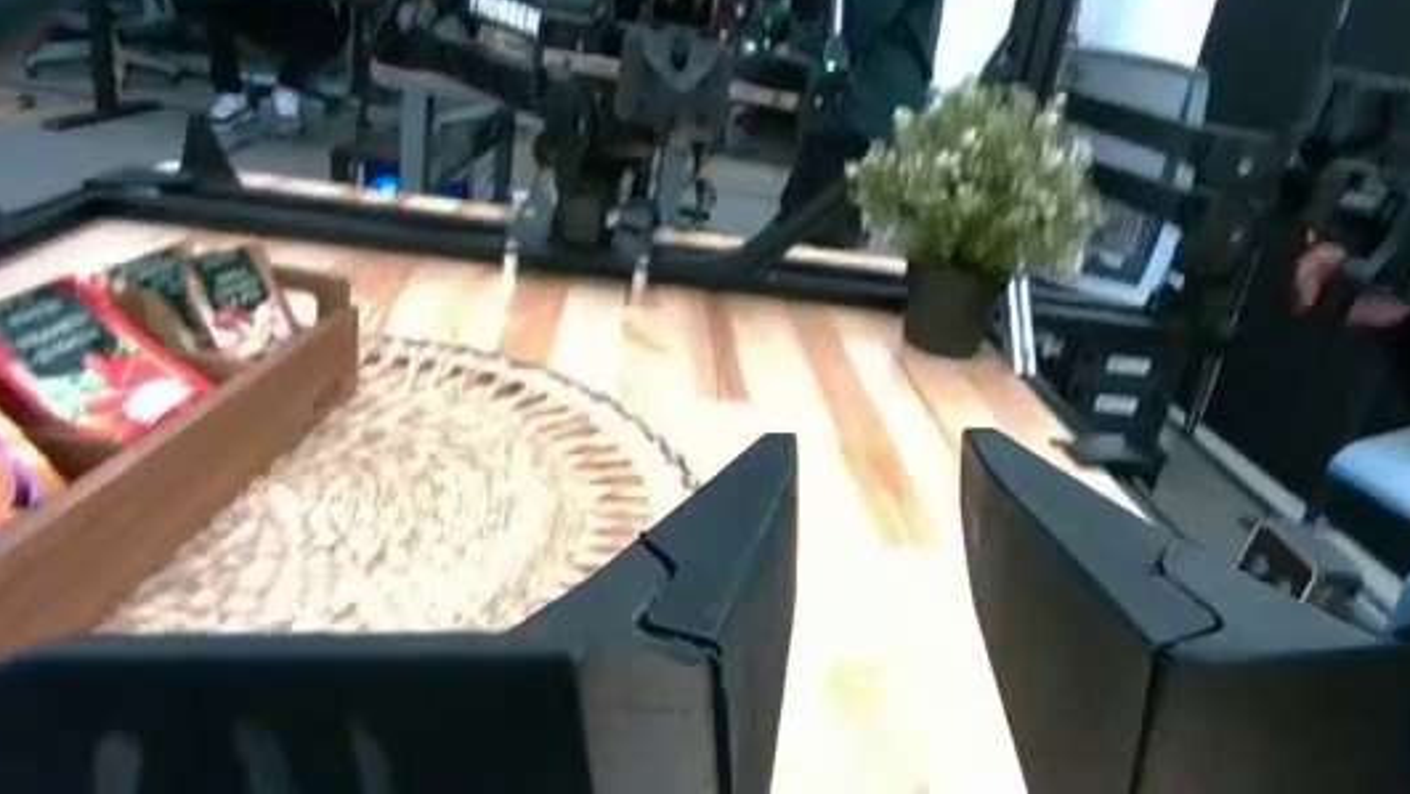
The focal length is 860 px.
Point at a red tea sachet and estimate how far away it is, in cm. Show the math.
Location: (86, 378)
Edge pixels: (7, 301), (147, 431)
Size in pixels = sqrt((147 - 7)^2 + (431 - 301)^2) = 191 px
Actual size ≈ 7.5 cm
Depth = focal length * actual size / size in pixels = 860 * 7.5 / 191 = 33.8 cm
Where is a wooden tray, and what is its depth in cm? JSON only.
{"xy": [62, 566], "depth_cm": 27.8}
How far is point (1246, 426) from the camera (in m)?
2.68
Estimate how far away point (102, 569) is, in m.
0.29
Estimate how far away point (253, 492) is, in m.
0.37
